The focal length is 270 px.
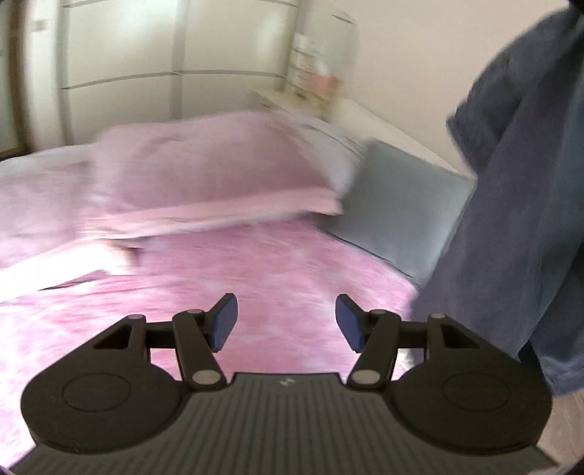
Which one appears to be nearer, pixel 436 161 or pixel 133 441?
pixel 133 441

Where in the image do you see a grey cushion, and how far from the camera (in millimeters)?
[398,215], 790 millimeters

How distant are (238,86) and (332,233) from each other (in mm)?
1543

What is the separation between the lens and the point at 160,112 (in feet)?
5.508

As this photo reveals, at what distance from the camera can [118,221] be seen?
0.586 metres

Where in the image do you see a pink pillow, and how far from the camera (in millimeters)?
(204, 175), 702 millimeters

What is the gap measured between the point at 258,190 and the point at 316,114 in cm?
94.5

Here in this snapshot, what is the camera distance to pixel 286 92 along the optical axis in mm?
1834

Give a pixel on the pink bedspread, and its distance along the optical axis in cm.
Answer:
(255, 263), 74.1 cm

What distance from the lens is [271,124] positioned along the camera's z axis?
87.8 centimetres

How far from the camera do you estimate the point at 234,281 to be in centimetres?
68.2

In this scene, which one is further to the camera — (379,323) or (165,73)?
(165,73)

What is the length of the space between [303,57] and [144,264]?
1.656 meters

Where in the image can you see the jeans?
(511, 204)

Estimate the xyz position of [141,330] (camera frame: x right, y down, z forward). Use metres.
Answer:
(-0.050, 0.033, 0.079)

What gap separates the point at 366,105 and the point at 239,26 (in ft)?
3.462

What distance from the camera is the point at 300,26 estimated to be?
1.548 meters

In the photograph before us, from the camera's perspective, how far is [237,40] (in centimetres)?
152.8

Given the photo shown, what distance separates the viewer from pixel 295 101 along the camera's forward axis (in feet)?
5.578

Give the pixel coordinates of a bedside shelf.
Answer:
[300,78]

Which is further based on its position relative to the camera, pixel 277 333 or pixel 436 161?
pixel 436 161

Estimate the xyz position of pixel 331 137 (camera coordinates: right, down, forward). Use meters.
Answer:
(0.194, -0.414, 1.136)
